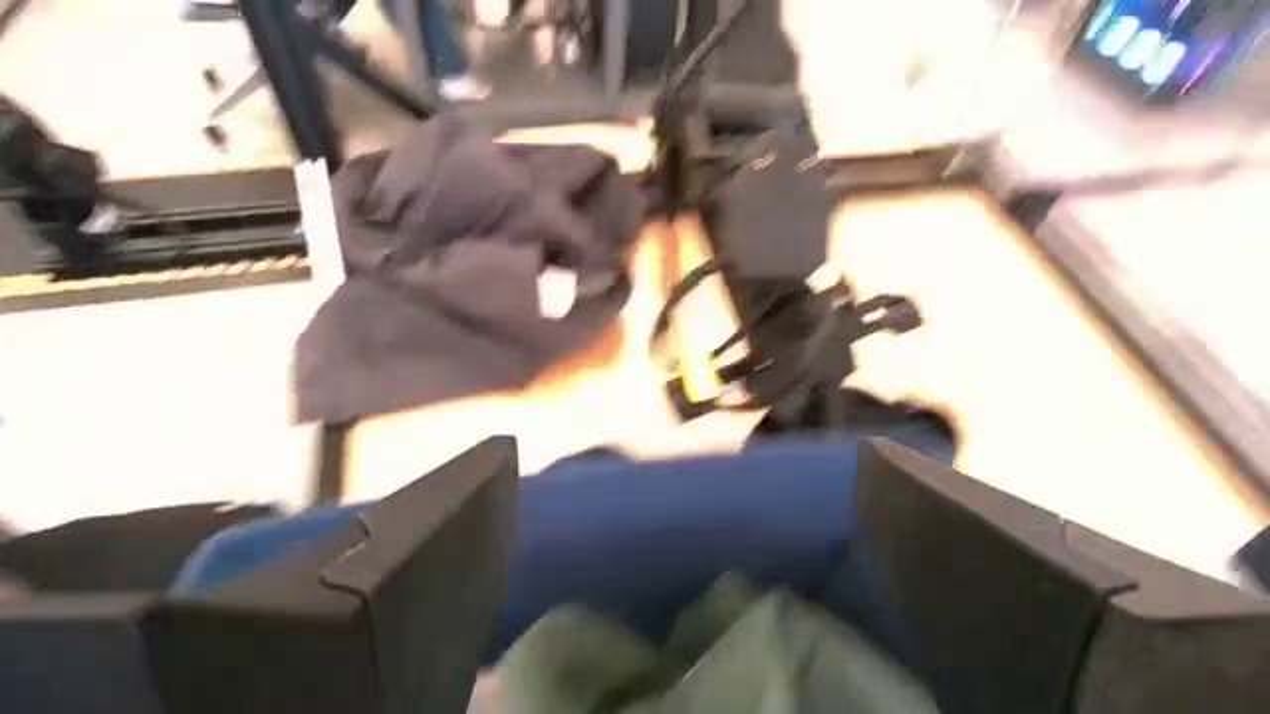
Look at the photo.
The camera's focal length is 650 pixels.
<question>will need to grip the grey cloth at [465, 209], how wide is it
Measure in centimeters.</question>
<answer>22.8 cm, roughly.</answer>
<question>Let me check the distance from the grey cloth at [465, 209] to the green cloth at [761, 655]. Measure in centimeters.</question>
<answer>Looks like 42.1 cm.</answer>
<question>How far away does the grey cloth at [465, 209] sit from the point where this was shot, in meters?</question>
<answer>I'd estimate 0.531 m.</answer>
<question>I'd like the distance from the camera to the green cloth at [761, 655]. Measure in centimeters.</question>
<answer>About 22.8 cm.</answer>
